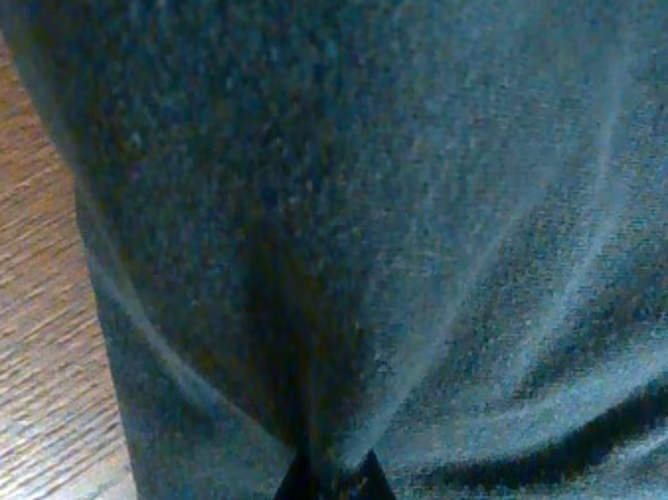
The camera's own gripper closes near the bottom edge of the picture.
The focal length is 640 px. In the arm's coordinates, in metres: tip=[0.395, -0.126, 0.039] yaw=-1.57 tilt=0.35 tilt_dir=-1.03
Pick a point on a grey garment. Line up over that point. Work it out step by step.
Grey garment: pixel (518, 153)
Going straight down, the gripper lands at: (290, 389)
Offset right in the image ≈ 0.049 m
Offset up in the image ≈ 0.043 m
Image right, in the arm's axes = (cos(yaw), sin(yaw)) = (cos(-1.57), sin(-1.57)) = (0.001, -1.000)
Image up, in the arm's axes = (-sin(yaw), cos(yaw)) = (1.000, 0.001)
Move = offset right × image right + offset up × image up = 0.049 × (0.001, -1.000) + 0.043 × (1.000, 0.001) = (0.043, -0.049) m
New position = tip + move = (0.395, -0.126) + (0.043, -0.049) = (0.438, -0.175) m
Length of the move = √(0.043² + (-0.049)²) = 0.065 m
Lined up to begin with (within 0.02 m)? 0.065 ≥ 0.02, so no
